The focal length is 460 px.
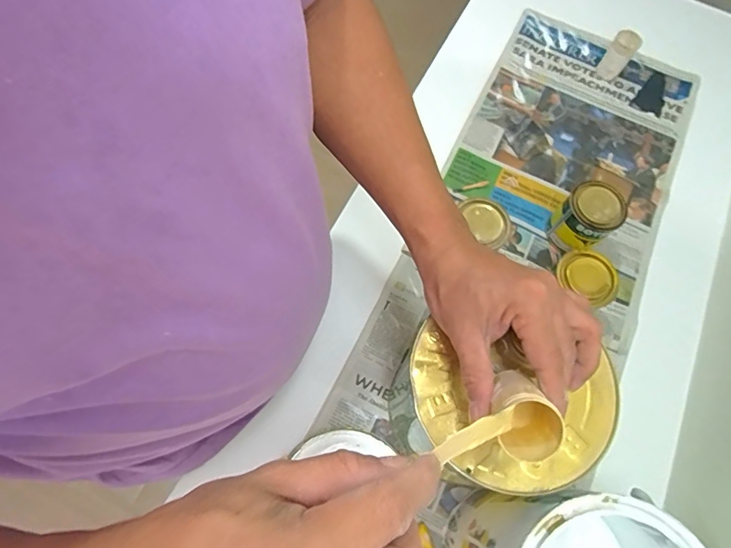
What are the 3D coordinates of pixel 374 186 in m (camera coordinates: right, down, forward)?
(0.008, -0.072, 0.383)

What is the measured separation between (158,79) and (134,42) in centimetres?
1.6

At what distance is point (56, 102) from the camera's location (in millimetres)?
164

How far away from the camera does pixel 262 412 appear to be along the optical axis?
20.35 inches

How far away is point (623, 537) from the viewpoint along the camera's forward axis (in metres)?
0.422

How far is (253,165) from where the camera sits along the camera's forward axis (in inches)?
9.56

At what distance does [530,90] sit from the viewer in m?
0.726

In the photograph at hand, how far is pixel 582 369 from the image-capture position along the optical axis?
335mm

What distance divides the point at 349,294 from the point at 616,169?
44.1cm

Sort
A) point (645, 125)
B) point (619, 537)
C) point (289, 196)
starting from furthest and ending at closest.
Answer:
point (645, 125), point (619, 537), point (289, 196)

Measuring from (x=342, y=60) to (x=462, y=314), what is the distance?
0.216m

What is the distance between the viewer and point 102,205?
194mm

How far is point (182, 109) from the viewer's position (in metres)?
0.199

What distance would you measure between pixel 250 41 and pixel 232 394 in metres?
0.226

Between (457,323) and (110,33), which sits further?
(457,323)

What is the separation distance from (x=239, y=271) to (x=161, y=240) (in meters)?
0.054

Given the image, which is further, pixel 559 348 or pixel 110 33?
pixel 559 348

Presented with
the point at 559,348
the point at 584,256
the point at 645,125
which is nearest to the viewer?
the point at 559,348

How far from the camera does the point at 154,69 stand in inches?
7.14

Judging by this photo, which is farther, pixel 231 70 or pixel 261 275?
pixel 261 275

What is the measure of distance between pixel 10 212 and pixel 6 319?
46 millimetres

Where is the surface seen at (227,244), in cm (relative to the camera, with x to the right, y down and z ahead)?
(-7.6, -1.6, 25.5)

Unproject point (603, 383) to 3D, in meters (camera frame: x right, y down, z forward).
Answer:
(0.188, 0.086, 0.364)
